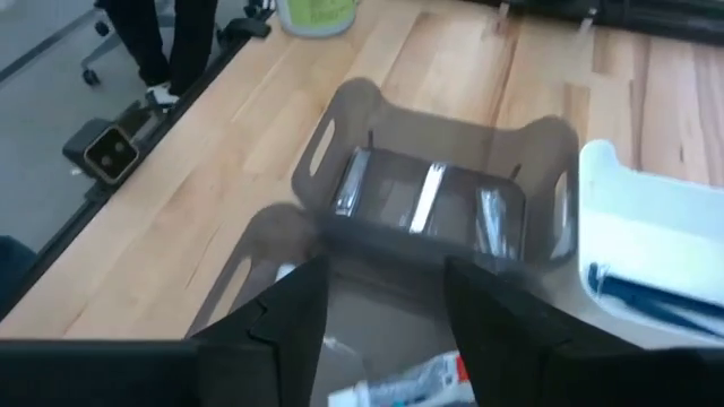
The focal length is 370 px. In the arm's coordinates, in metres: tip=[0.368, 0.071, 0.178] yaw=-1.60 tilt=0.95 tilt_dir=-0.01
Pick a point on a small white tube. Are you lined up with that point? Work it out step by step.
Small white tube: at (404, 382)
Spot straight below the gripper: (378, 376)
Gap right in the image: about 0.016 m
Gap up in the image: about -0.007 m
Image right, in the arm's axes = (cos(yaw), sin(yaw)) = (cos(-1.60), sin(-1.60)) = (-0.029, -1.000)
Image up, in the arm's axes = (-sin(yaw), cos(yaw)) = (1.000, -0.029)
Move = gap right * image right + gap up * image up = 0.016 * (-0.029, -1.000) + (-0.007) * (1.000, -0.029) = (-0.007, -0.016) m
New position = tip + move = (0.368, 0.071) + (-0.007, -0.016) = (0.361, 0.055) m
Distance to move = sqrt((-0.007)^2 + (-0.016)^2) = 0.017 m
Lined up (within 0.02 m)? 0.017 < 0.02, so yes
